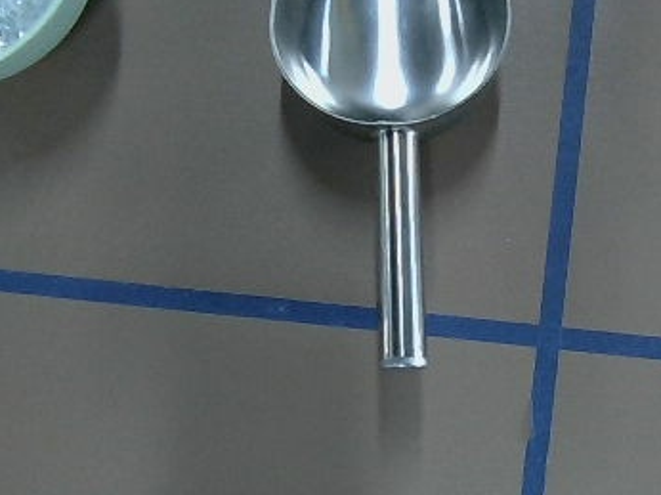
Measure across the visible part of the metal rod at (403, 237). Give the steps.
True size ≈ 9.5 cm
Edge pixels: (403, 129), (403, 367)
Size in pixels = 367 − 129 = 238 px
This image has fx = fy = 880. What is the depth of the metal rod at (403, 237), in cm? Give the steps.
Depth = focal length × true size ÷ size in pixels = 880 × 9.5 ÷ 238 = 35.1 cm
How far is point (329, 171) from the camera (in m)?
0.394
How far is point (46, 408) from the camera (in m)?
0.390
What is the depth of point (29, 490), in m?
0.388
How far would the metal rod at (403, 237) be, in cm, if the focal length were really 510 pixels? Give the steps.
Depth = focal length × true size ÷ size in pixels = 510 × 9.5 ÷ 238 = 20.4 cm
